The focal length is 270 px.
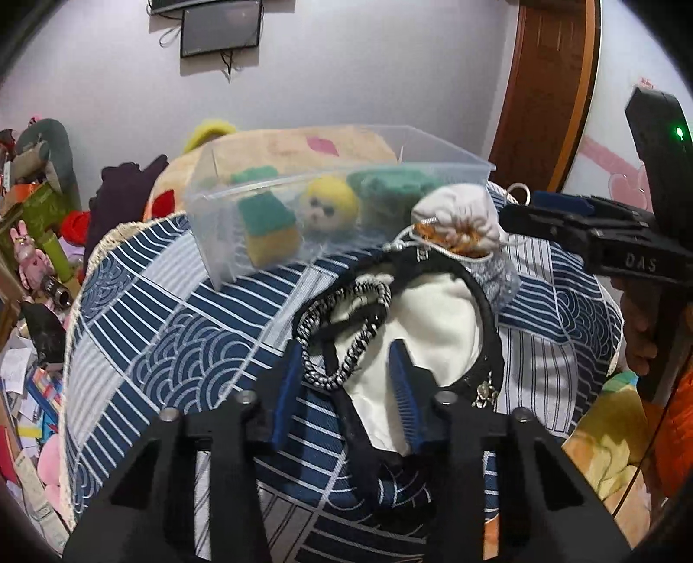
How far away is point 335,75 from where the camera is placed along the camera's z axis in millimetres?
1167

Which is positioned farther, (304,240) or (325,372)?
(304,240)

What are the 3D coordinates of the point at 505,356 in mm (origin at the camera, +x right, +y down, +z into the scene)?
(105, 51, 149)

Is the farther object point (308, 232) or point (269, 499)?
point (308, 232)

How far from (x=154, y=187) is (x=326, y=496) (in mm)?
687

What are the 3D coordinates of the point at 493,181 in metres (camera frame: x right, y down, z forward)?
(1.286, -0.865, 1.971)

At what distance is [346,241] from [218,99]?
1.39 m

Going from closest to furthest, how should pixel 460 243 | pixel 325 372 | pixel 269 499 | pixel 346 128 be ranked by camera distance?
pixel 269 499 < pixel 325 372 < pixel 460 243 < pixel 346 128

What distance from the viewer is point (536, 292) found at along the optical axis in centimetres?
19.4

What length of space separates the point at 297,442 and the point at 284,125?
5.055 feet

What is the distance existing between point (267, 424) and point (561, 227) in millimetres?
156

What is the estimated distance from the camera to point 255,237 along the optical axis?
17.0cm

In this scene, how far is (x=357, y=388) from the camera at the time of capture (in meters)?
0.13

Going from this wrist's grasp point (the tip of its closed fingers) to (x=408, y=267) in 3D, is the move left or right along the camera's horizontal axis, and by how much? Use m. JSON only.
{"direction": "right", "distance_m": 0.035}

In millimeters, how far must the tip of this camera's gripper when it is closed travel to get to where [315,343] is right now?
22

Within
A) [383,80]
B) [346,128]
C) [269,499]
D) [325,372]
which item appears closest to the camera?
[269,499]

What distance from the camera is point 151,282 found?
0.18 m

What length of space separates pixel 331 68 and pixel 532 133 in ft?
5.03

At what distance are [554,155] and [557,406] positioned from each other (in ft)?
6.76

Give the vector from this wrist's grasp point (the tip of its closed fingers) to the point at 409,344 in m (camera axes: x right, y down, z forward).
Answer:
(0.033, -0.001, 0.004)

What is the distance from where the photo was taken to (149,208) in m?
0.47

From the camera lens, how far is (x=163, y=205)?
1.535 ft

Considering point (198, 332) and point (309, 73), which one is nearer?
point (198, 332)

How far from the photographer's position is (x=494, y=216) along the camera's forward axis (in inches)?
6.60

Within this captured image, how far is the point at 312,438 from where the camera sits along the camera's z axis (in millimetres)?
116

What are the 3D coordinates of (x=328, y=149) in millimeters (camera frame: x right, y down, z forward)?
(-23, -159, 299)

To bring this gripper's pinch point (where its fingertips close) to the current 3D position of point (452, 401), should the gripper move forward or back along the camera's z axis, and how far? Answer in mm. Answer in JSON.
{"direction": "back", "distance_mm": 56}
